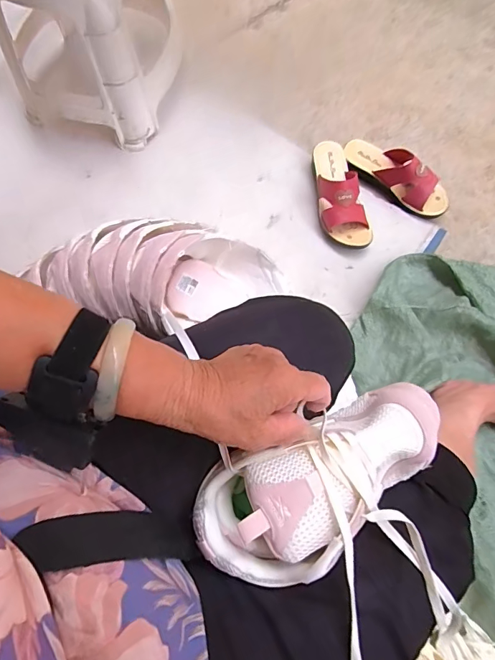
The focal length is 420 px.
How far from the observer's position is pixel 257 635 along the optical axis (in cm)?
31.8

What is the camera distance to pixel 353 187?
0.76m

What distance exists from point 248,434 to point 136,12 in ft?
3.31

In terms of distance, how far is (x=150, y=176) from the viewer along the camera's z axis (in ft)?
2.81

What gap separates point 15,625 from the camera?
17.3 centimetres

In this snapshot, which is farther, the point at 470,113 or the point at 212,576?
the point at 470,113

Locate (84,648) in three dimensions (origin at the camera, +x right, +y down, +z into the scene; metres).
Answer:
(-0.084, 0.164, 0.217)

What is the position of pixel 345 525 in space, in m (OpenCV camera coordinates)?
(0.074, 0.148, 0.320)

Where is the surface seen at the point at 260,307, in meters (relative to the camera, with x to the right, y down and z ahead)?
(0.013, -0.023, 0.423)

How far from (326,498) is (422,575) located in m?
0.11

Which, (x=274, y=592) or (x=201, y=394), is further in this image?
(x=274, y=592)

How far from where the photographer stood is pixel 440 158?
2.872 ft

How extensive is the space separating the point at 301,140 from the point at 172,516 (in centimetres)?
78.3

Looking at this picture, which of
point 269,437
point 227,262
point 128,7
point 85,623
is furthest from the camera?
point 128,7

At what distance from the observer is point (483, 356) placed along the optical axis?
74.5cm

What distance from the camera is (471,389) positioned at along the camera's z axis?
65.9cm

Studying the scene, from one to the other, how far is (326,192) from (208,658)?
70.0cm

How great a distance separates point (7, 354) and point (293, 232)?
65.0 centimetres

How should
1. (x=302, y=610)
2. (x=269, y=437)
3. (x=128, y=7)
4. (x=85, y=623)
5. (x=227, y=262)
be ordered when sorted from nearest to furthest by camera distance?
(x=85, y=623)
(x=269, y=437)
(x=302, y=610)
(x=227, y=262)
(x=128, y=7)

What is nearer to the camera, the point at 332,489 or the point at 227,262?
the point at 332,489

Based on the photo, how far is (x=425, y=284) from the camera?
2.584 ft

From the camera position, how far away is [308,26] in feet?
3.22

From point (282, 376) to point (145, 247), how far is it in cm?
30.5
